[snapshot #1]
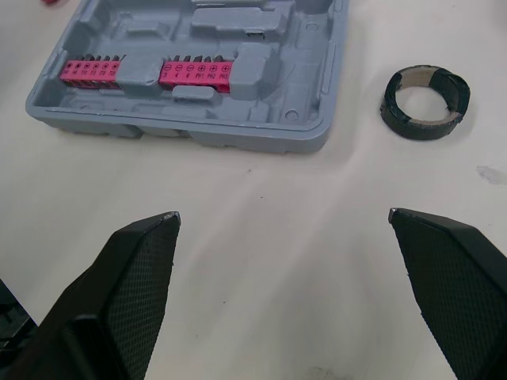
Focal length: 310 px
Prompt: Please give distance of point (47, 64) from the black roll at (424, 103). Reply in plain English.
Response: Measured in 3D, the distance from point (47, 64) to the black roll at (424, 103) is 25.8 cm.

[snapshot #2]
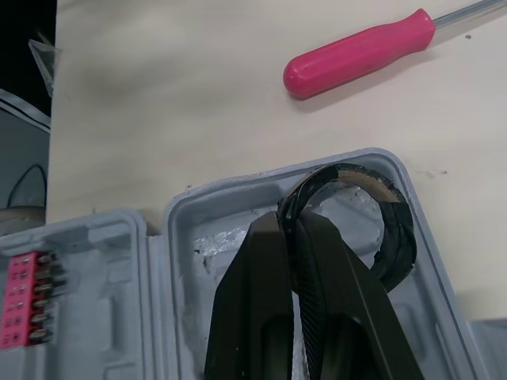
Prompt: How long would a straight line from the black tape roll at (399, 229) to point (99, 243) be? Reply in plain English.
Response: Measured in 3D, the distance from the black tape roll at (399, 229) to point (99, 243) is 15.2 cm.

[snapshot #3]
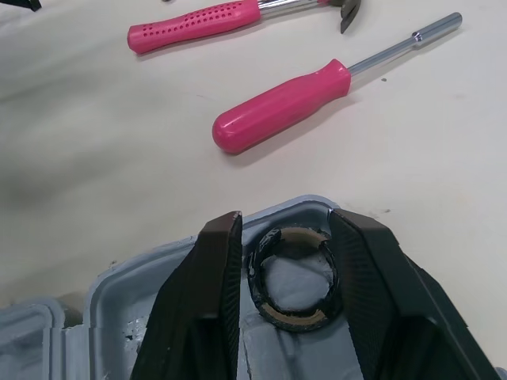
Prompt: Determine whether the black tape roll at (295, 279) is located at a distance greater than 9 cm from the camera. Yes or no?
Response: Yes.

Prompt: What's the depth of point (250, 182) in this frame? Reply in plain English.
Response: The z-distance from the camera to point (250, 182) is 18.6 cm.

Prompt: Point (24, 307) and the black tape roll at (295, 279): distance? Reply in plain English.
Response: Going straight from point (24, 307) to the black tape roll at (295, 279) covers 12.6 cm.

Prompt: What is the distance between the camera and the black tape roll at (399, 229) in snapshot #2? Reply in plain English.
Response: By my estimate, the black tape roll at (399, 229) in snapshot #2 is 8.5 cm from the camera.

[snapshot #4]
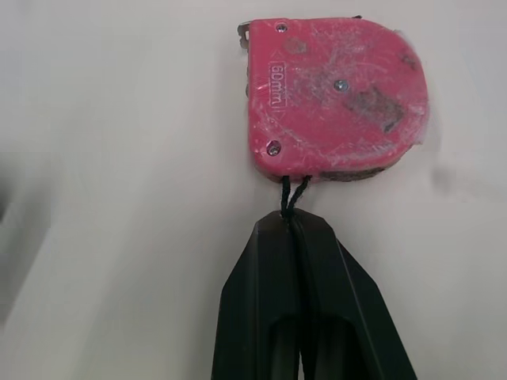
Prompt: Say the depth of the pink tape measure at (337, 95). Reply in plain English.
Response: Relative to the camera, the pink tape measure at (337, 95) sits at a depth of 9.9 cm.

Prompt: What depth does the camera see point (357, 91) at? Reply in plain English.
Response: The image puts point (357, 91) at a depth of 10.0 cm.

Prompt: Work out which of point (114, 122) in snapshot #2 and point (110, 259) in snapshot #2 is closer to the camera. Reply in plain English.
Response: Between point (114, 122) in snapshot #2 and point (110, 259) in snapshot #2, the one that comes first in depth is point (110, 259) in snapshot #2.

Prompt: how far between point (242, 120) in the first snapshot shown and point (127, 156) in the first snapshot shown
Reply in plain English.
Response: Between point (242, 120) in the first snapshot shown and point (127, 156) in the first snapshot shown, the distance is 8.0 cm.

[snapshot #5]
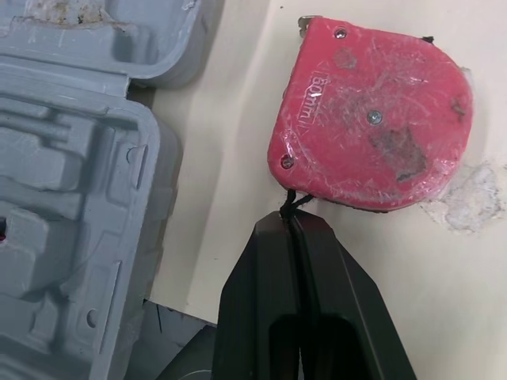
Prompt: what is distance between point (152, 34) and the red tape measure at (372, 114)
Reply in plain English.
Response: The vector from point (152, 34) to the red tape measure at (372, 114) has a length of 9.4 cm.

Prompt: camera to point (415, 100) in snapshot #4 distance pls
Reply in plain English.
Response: The depth of point (415, 100) in snapshot #4 is 9.7 cm.

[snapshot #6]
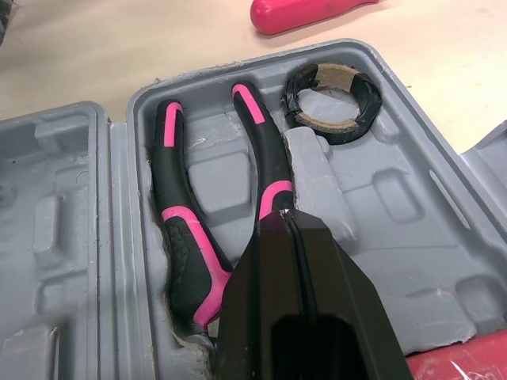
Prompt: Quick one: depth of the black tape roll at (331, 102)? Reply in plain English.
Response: The depth of the black tape roll at (331, 102) is 15.4 cm.

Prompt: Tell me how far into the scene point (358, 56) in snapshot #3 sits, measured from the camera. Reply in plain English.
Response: The z-distance from the camera to point (358, 56) in snapshot #3 is 22.3 cm.

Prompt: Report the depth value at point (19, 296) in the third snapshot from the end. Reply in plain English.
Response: The camera's distance to point (19, 296) in the third snapshot from the end comes out to 10.0 cm.

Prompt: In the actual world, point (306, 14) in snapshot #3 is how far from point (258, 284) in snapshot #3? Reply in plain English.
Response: In the real scene, point (306, 14) in snapshot #3 and point (258, 284) in snapshot #3 are separated by 22.4 cm, point to point.

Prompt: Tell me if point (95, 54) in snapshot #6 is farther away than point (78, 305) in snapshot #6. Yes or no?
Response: Yes.

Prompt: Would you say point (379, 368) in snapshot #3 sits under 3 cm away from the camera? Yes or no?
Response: No.

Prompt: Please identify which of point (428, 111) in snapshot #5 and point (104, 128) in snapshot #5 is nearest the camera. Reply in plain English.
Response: The nearer to the camera, of point (428, 111) in snapshot #5 and point (104, 128) in snapshot #5, is point (428, 111) in snapshot #5.

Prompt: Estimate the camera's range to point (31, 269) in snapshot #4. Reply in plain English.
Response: The distance from the camera to point (31, 269) in snapshot #4 is 10.3 cm.

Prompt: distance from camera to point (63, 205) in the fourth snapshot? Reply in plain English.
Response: The distance between the lens and point (63, 205) in the fourth snapshot is 10.9 cm.

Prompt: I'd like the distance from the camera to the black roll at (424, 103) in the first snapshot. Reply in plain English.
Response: Along the camera's viewing axis, the black roll at (424, 103) in the first snapshot is 18.4 cm out.

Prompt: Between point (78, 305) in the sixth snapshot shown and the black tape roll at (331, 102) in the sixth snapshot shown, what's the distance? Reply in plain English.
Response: The vector from point (78, 305) in the sixth snapshot shown to the black tape roll at (331, 102) in the sixth snapshot shown has a length of 13.9 cm.

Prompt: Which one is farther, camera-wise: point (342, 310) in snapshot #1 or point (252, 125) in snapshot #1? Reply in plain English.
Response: Between point (342, 310) in snapshot #1 and point (252, 125) in snapshot #1, the more distant from the lens is point (252, 125) in snapshot #1.

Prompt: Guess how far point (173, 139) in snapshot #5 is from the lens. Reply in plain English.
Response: Point (173, 139) in snapshot #5 is at a depth of 11.8 cm.

